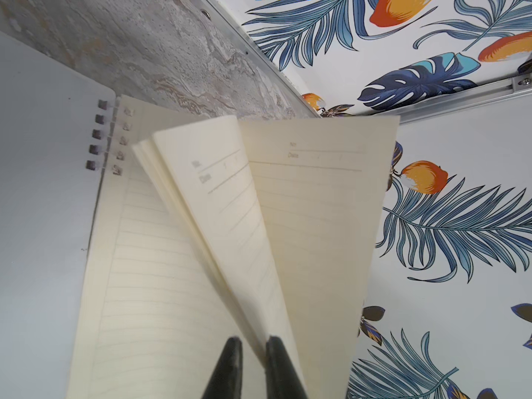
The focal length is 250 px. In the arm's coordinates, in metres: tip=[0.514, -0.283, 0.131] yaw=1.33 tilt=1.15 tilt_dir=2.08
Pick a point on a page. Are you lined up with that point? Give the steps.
Page: at (155, 323)
Where the gripper would land if it went straight down: (101, 319)
Gap right in the picture ≈ 0.039 m
Gap up in the picture ≈ -0.008 m
Picture right, in the arm's axes = (cos(yaw), sin(yaw)) = (cos(1.33), sin(1.33)) = (0.238, 0.971)
Picture up, in the arm's axes = (-sin(yaw), cos(yaw)) = (-0.971, 0.238)
Move = gap right · picture right + gap up · picture up = 0.039 · (0.238, 0.971) + (-0.008) · (-0.971, 0.238) = (0.017, 0.036) m
Goal = tip + move = (0.514, -0.283) + (0.017, 0.036) = (0.531, -0.247) m
Length of the move = √(0.017² + 0.036²) = 0.040 m
Lined up (within 0.02 m)? 0.040 ≥ 0.02, so no
